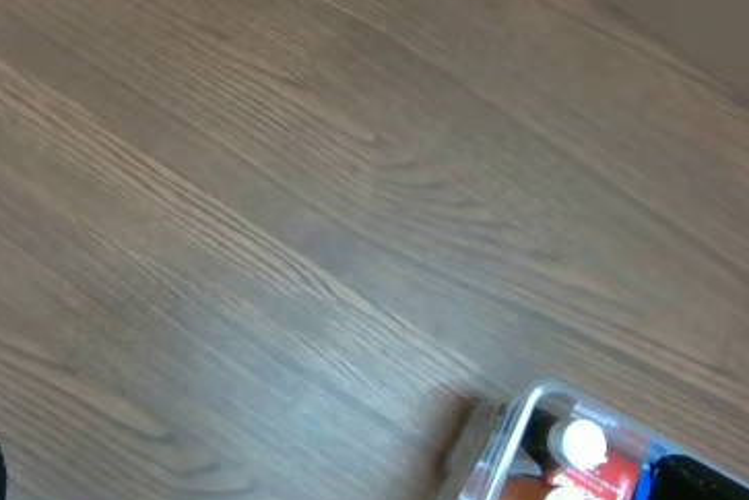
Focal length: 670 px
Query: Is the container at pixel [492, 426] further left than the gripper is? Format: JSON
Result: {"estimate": false}
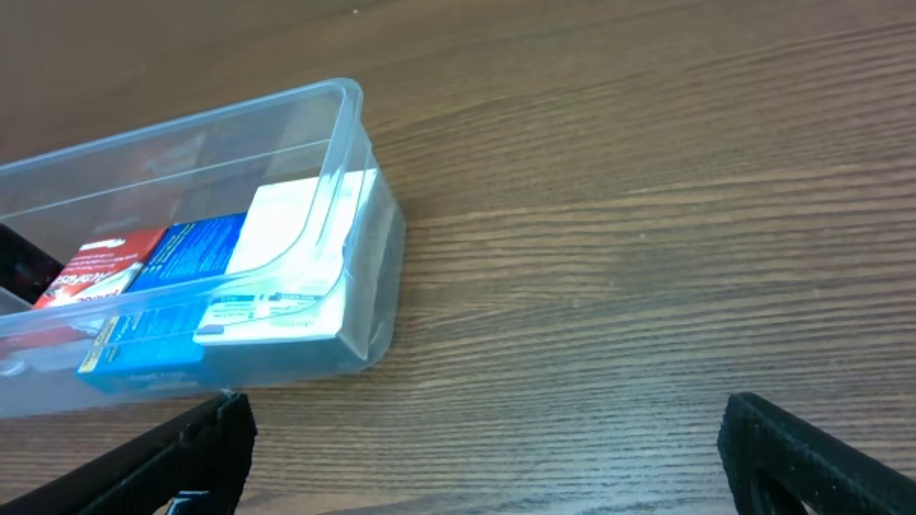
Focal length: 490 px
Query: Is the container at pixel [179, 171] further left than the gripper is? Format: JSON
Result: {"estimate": true}
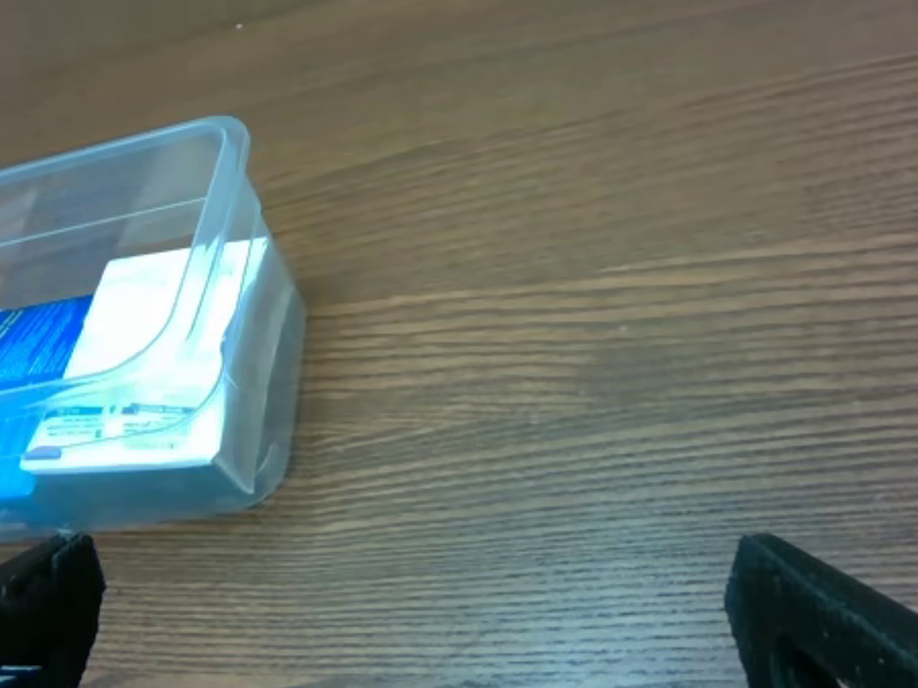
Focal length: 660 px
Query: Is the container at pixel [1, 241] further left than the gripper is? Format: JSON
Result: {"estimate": true}
